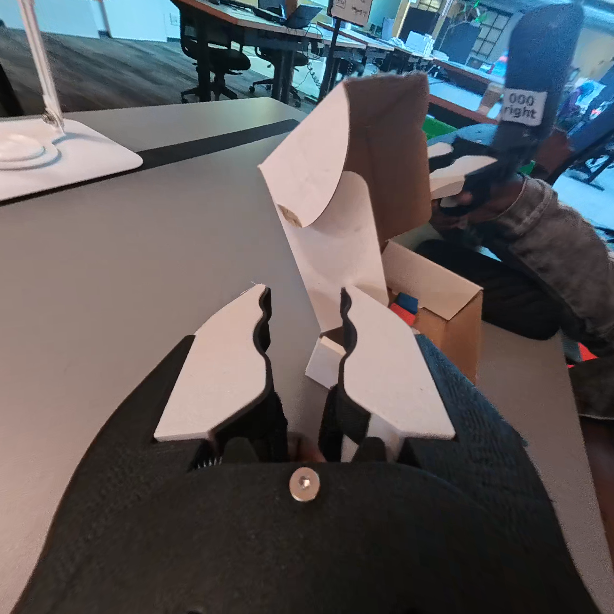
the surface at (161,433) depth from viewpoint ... 6.2 centimeters
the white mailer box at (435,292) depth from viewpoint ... 27.3 centimeters
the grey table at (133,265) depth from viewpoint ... 23.8 centimeters
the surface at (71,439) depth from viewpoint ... 14.7 centimeters
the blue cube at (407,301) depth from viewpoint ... 26.2 centimeters
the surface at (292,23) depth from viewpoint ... 207.0 centimeters
